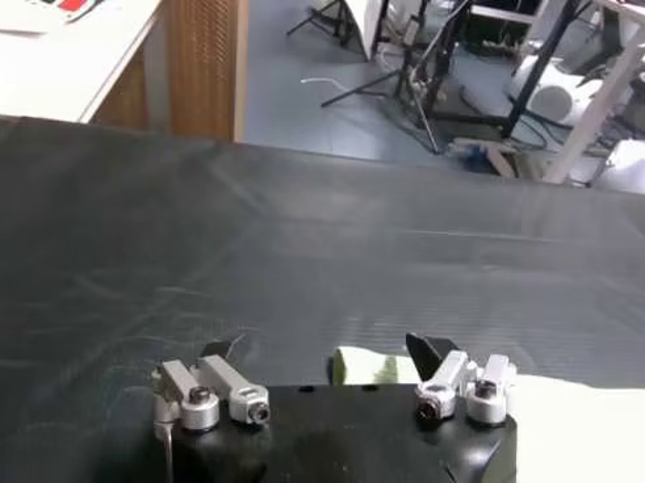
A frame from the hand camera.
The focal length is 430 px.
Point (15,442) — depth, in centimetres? 16.8
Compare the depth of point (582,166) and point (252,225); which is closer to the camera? point (252,225)
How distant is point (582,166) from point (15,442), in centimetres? 256.4
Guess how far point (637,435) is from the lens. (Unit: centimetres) 22.3
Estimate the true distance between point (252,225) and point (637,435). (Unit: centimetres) 24.5
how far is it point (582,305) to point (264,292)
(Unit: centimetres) 21.4
